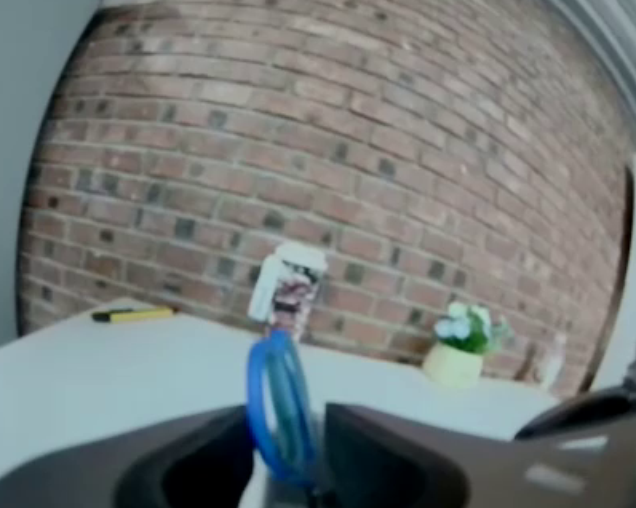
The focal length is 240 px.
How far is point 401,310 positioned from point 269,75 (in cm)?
57.2

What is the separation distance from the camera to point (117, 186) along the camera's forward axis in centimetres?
39.6

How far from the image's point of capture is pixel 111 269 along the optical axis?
39.9 cm

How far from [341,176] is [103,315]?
1.598 feet

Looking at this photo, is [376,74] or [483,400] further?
[376,74]

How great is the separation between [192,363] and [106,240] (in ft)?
1.166

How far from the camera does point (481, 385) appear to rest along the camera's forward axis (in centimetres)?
47.6

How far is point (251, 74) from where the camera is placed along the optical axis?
1.432 ft

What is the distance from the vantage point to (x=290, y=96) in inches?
17.83

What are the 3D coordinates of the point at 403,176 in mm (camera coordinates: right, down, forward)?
(181, -165, 502)

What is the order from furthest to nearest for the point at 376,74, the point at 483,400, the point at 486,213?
the point at 486,213, the point at 376,74, the point at 483,400

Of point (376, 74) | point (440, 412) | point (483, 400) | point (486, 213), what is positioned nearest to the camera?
point (440, 412)

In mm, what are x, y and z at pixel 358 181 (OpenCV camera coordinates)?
(83, -147, 485)

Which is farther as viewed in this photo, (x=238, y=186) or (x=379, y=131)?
(x=379, y=131)

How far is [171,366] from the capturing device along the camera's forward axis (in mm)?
243

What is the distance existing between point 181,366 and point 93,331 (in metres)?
0.146

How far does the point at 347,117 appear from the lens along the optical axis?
47.5 cm

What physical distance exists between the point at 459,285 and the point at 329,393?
418mm

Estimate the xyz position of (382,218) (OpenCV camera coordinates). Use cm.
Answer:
(13.3, -7.5, 49.7)

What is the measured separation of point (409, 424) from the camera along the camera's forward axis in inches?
2.53

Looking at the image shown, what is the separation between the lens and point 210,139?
0.429 metres

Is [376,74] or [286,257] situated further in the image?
[376,74]

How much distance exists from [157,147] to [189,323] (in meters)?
0.359
